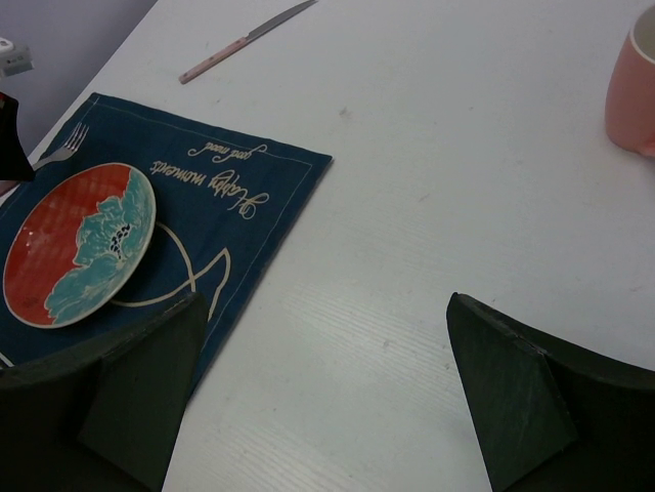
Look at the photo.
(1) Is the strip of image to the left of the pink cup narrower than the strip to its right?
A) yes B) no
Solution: B) no
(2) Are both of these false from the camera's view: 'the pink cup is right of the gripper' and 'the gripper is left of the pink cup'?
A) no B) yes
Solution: A) no
